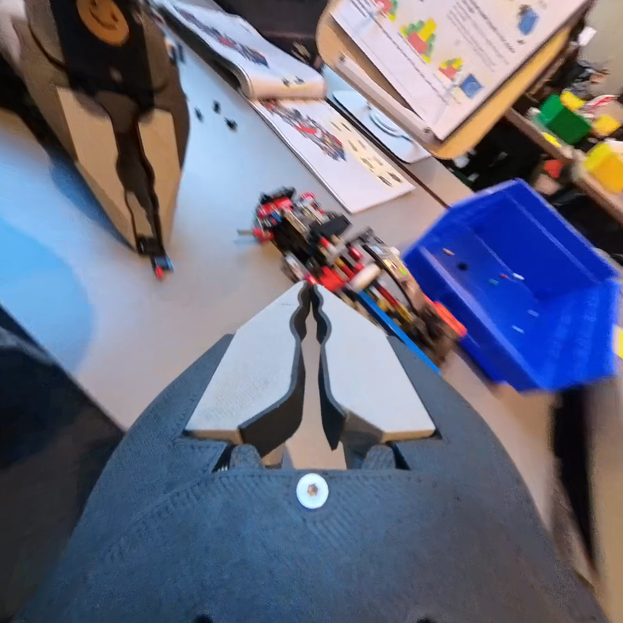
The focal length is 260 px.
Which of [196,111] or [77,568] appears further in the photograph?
[196,111]

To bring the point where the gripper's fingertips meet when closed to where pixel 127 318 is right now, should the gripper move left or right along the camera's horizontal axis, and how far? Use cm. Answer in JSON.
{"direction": "left", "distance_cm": 13.5}

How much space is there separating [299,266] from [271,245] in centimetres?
4.5

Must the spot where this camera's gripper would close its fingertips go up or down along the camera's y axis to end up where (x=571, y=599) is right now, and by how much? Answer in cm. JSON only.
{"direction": "down", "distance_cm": 5.9}

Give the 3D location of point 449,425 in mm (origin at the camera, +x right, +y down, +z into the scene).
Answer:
(35, 29, 66)

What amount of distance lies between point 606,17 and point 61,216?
5629 mm

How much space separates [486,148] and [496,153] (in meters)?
0.068

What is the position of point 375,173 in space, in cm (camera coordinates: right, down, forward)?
(11.2, -24.1, 45.6)

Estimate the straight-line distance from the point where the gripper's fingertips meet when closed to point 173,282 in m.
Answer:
0.134

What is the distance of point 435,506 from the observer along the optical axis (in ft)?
0.157

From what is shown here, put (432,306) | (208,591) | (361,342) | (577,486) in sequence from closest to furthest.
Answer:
1. (208,591)
2. (361,342)
3. (432,306)
4. (577,486)

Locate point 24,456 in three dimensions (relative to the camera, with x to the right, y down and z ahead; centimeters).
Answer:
(-21.6, 10.9, 19.7)

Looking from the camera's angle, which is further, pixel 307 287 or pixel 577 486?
pixel 577 486

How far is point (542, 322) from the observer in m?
0.396

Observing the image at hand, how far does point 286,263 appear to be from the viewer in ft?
0.859

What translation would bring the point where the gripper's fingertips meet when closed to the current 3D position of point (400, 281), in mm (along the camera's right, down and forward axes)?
(79, -13, 77)

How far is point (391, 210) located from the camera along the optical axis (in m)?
0.423

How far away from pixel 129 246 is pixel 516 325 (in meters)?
0.505

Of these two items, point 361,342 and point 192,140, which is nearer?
point 361,342

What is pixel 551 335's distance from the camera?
34.6 centimetres

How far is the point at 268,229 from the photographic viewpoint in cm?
26.5

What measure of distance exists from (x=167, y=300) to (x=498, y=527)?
22.7 centimetres

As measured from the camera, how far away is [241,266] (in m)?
0.254

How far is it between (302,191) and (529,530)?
0.367 meters

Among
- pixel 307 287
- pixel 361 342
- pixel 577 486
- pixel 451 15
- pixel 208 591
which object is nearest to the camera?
pixel 208 591

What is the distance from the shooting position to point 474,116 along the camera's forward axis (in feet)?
1.438

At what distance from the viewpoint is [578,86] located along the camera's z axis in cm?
284.0
